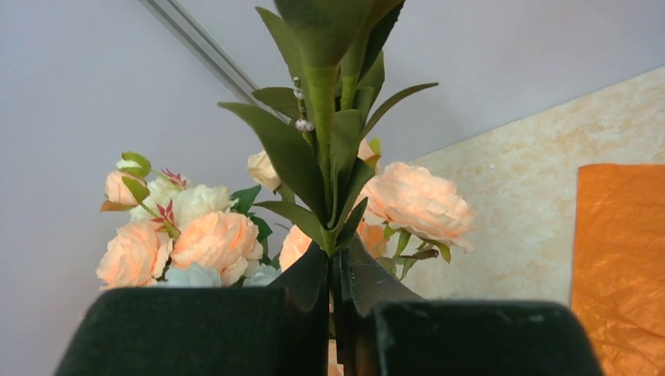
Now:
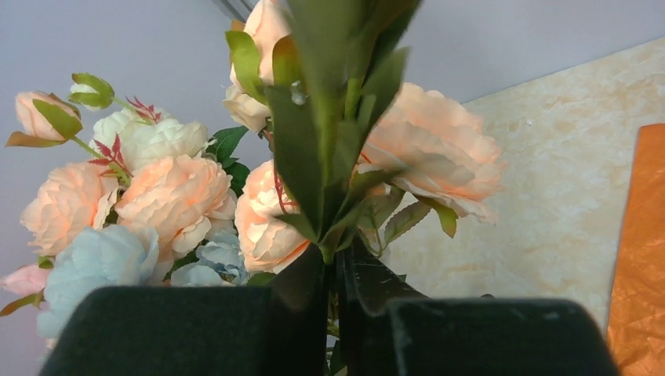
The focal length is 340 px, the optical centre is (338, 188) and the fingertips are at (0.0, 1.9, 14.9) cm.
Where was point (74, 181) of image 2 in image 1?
[139, 236]
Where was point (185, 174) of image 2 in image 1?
[225, 225]
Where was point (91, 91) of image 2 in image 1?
[136, 165]
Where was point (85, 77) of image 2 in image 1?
[131, 155]
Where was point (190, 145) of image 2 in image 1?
[221, 204]
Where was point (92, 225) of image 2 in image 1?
[153, 270]
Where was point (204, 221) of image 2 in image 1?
[242, 260]
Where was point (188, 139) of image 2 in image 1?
[219, 199]
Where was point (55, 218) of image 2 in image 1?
[128, 264]
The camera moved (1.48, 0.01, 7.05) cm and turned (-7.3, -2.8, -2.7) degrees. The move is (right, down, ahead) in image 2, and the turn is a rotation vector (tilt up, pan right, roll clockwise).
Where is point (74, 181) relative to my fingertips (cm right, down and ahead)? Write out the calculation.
In image 1: (139, 236)
Lens distortion: small
Without the rotation = (139, 236) rotated by (7.3, 2.8, 2.7) degrees = (161, 183)
Parallax in x = 161 - 74 = 87 px
Pixels from centre = 161 - 338 = -177 px
Depth = (focal length · move right - pixels from centre · move ahead) / parallax = (340 · 1.48 - (-177) · 7.05) / 87 = (503.2 - (-1247.85)) / 87 = 1751.05 / 87 = 20.1 cm
Right of the camera ≈ -15.8 cm
Down from the camera ≈ -0.4 cm
Offset = (right, down, depth) - fingertips = (-15.8, -0.4, 20.1) - (0.0, 1.9, 14.9) = (-15.8, -2.3, 5.2) cm
If I closed now, would that point be between the fingertips? no
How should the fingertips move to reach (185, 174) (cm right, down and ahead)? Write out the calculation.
In image 1: (225, 225)
Lens distortion: small
Without the rotation = (225, 225) rotated by (7.3, 2.8, 2.7) degrees = (243, 176)
Parallax in x = 243 - 185 = 58 px
Pixels from centre = 243 - 338 = -95 px
Depth = (focal length · move right - pixels from centre · move ahead) / parallax = (340 · 1.48 - (-95) · 7.05) / 58 = (503.2 - (-669.75)) / 58 = 1172.95 / 58 = 20.2 cm
Right of the camera = (x - centre x) · depth / focal length = (185 - 338) · 20.2 / 340 = -9.1 cm
Down from the camera = (y - centre y) · depth / focal length = (174 - 188) · 20.2 / 340 = -0.8 cm
Offset = (right, down, depth) - fingertips = (-9.1, -0.8, 20.2) - (0.0, 1.9, 14.9) = (-9.1, -2.7, 5.3) cm
If I closed now, would that point be between the fingertips? no
